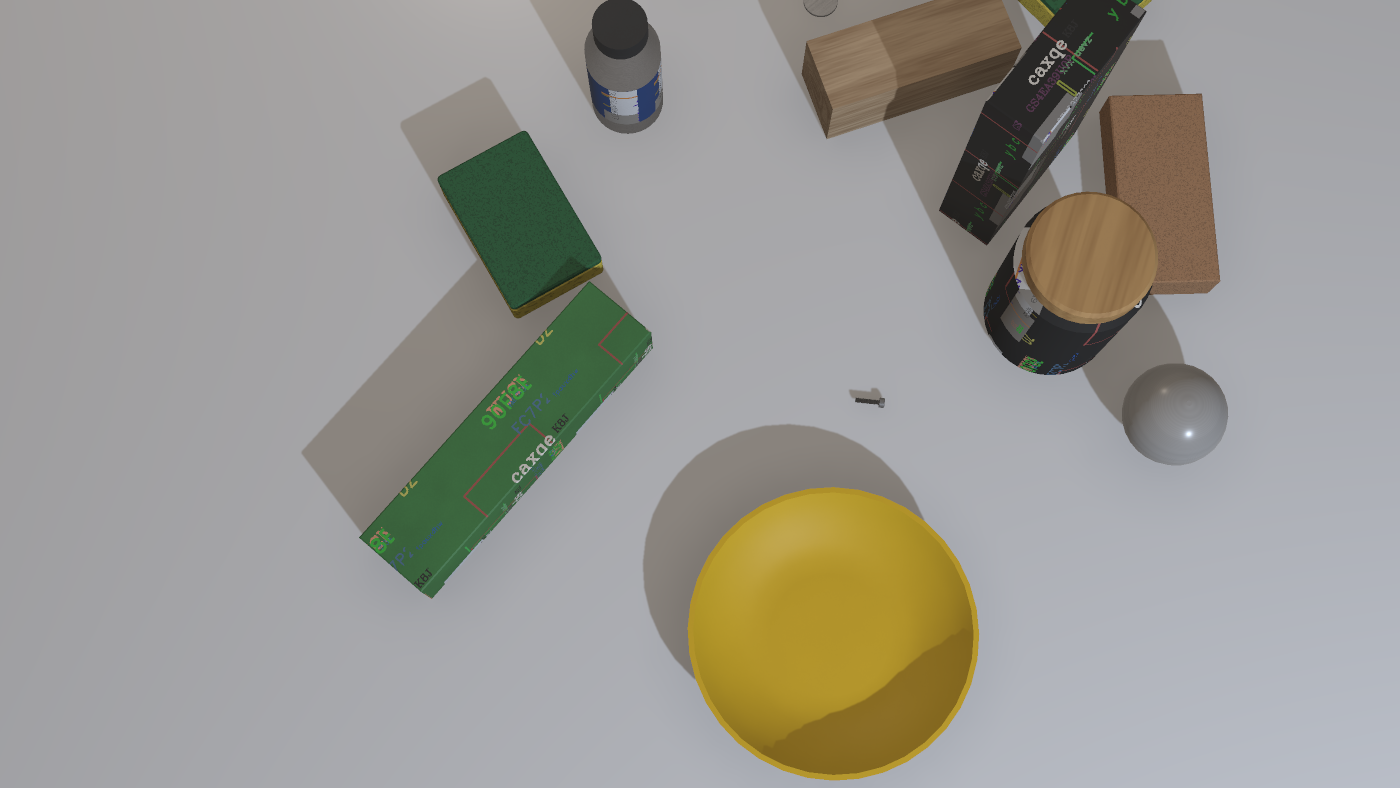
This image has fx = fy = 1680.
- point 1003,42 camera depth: 0.96 m
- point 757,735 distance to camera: 0.90 m
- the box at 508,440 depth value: 0.92 m
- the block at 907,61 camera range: 0.96 m
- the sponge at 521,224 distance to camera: 0.96 m
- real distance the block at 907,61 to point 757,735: 0.39 m
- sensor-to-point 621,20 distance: 0.90 m
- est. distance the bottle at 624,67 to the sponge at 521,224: 0.11 m
